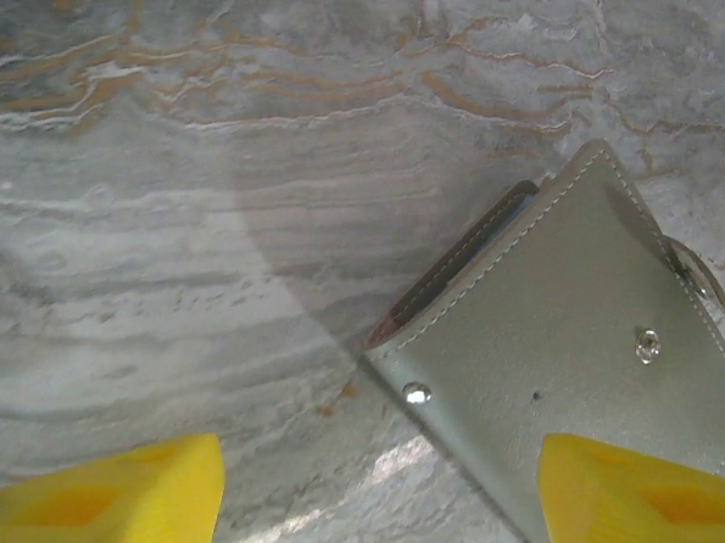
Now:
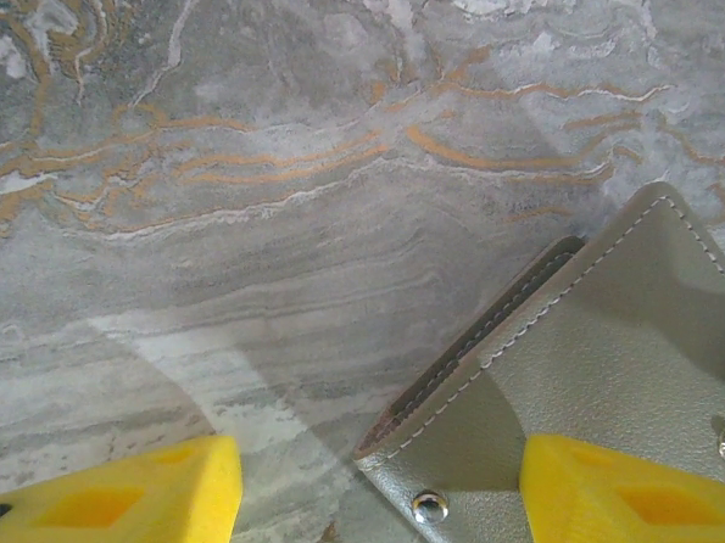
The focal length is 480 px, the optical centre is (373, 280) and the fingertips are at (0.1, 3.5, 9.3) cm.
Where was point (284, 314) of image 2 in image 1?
[322, 207]
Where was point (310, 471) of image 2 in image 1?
[336, 336]
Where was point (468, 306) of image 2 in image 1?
[461, 218]
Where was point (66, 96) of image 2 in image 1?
[158, 5]
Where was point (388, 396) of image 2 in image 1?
[398, 283]
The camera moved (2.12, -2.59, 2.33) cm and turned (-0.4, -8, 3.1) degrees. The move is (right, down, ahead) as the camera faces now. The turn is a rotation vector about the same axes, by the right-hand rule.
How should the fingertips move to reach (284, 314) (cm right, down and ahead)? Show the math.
In image 1: (322, 207)
Lens distortion: small
Corrected for the turn = (322, 207) rotated by (0.4, 8, -3.1) degrees = (385, 205)
Shift in y = 205 - 314 = -109 px
Pixels from centre = 205 - 280 = -75 px
Depth = (focal length * move down - pixels from centre * move ahead) / shift = (480 * (-2.59) - (-75) * 2.33) / (-109) = (-1243.2 - (-174.75)) / (-109) = -1068.45 / (-109) = 9.8 cm
Right of the camera = (x - centre x) * depth / focal length = (284 - 373) * 9.8 / 480 = -1.8 cm
Down from the camera = (y - centre y) * depth / focal length = (314 - 280) * 9.8 / 480 = 0.7 cm
Offset = (right, down, depth) - fingertips = (-1.8, 0.7, 9.8) - (0.1, 3.5, 9.3) = (-1.9, -2.8, 0.5) cm
Is that point where the fingertips would close? no
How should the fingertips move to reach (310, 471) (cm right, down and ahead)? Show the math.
In image 1: (336, 336)
Lens distortion: small
Corrected for the turn = (336, 336) rotated by (0.4, 8, -3.1) degrees = (406, 333)
Shift in y = 333 - 471 = -138 px
Pixels from centre = 333 - 280 = 53 px
Depth = (focal length * move down - pixels from centre * move ahead) / shift = (480 * (-2.59) - 53 * 2.33) / (-138) = (-1243.2 - 123.49) / (-138) = -1366.69 / (-138) = 9.9 cm
Right of the camera = (x - centre x) * depth / focal length = (310 - 373) * 9.9 / 480 = -1.3 cm
Down from the camera = (y - centre y) * depth / focal length = (471 - 280) * 9.9 / 480 = 3.9 cm
Offset = (right, down, depth) - fingertips = (-1.3, 3.9, 9.9) - (0.1, 3.5, 9.3) = (-1.4, 0.4, 0.6) cm
Is that point where the fingertips would close? yes
